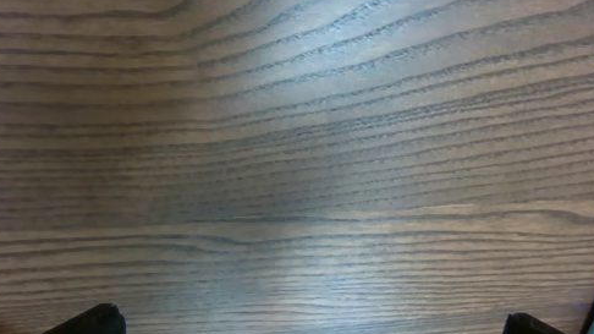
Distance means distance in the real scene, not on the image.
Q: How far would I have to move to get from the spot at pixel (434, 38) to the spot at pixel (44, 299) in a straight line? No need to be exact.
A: 233mm.
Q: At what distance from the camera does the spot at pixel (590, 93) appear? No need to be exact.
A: 204mm.
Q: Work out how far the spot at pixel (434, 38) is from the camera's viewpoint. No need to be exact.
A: 188mm.
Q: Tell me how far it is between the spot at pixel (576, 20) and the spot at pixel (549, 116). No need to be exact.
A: 48mm.
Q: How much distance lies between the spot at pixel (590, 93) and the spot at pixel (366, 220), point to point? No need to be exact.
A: 138mm.
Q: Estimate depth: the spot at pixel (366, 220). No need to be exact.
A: 211mm.
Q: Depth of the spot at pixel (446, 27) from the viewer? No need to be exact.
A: 187mm.
